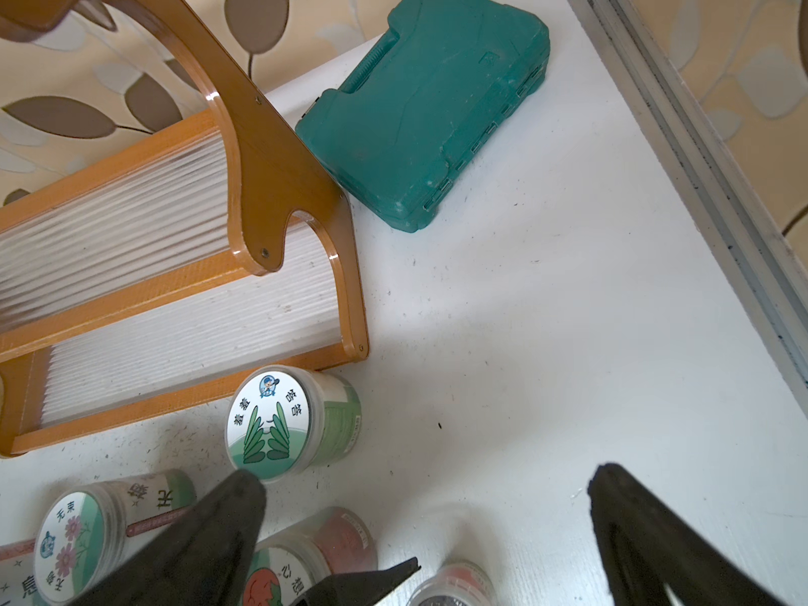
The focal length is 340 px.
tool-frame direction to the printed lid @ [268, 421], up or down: down
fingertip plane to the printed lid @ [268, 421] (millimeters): 136
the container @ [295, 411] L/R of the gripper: left
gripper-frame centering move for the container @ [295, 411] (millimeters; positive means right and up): [-99, -106]
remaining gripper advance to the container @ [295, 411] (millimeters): 137
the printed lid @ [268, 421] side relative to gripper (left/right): left
